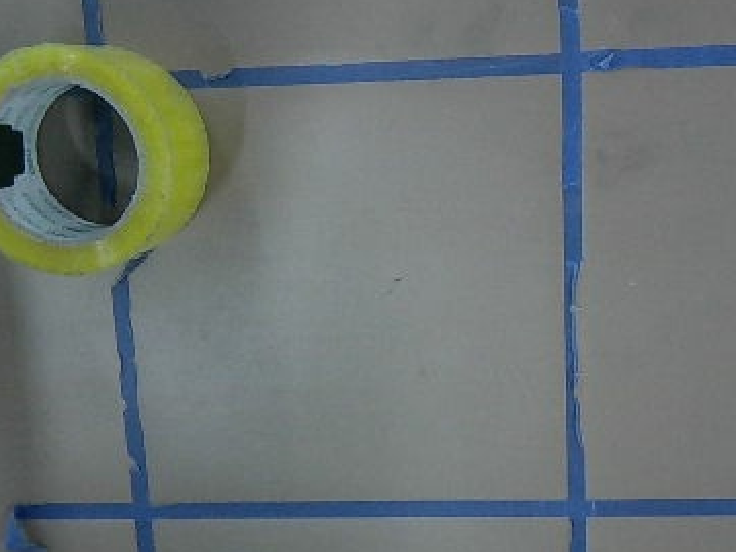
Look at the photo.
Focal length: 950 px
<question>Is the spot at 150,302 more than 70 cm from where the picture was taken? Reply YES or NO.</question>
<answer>NO</answer>
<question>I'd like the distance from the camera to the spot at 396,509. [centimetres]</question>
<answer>53.7 cm or so.</answer>
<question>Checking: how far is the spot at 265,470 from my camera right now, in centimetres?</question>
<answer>The depth is 54.6 cm.</answer>
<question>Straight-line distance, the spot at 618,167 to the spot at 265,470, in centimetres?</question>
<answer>I'd say 25.6 cm.</answer>
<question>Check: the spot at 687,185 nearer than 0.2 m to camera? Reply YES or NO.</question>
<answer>NO</answer>
